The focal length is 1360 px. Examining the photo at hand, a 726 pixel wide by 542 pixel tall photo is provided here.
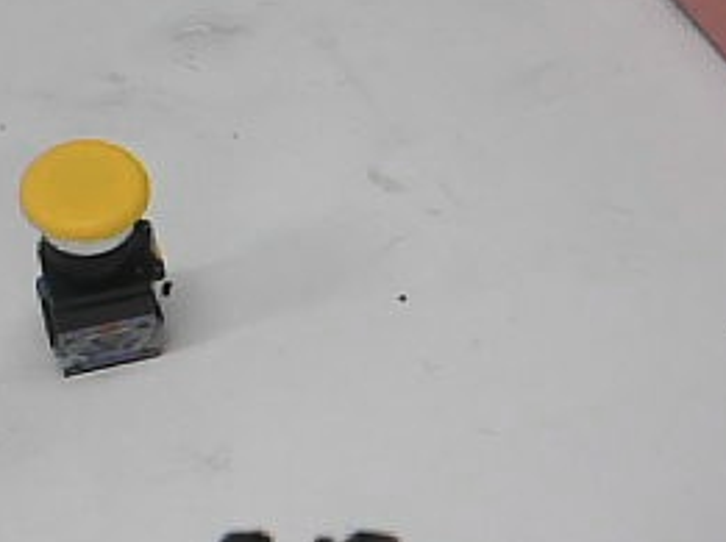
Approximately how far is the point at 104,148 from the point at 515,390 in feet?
0.507

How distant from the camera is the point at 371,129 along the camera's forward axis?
0.522 meters

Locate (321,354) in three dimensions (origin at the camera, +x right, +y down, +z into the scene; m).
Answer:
(-0.014, 0.028, 0.453)

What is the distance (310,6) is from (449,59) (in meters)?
0.063

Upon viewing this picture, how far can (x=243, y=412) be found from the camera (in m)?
0.437

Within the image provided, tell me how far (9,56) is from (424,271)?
18.8cm

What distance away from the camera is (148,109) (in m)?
0.522

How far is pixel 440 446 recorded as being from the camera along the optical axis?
1.420 feet

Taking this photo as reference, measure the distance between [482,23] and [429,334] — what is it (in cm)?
16.1

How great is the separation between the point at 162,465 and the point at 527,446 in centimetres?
11.6

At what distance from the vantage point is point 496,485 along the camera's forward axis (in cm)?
42.5

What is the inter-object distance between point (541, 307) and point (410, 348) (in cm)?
5.0

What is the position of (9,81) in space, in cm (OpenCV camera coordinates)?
(-13.6, -7.3, 52.5)

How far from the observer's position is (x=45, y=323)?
432 mm

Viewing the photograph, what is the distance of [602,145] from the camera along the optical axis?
0.522m

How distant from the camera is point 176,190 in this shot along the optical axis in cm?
49.6

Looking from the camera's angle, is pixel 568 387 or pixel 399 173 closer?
pixel 568 387

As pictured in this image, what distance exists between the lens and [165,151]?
1.666 ft

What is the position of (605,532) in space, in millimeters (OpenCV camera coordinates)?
(74, 80, 417)
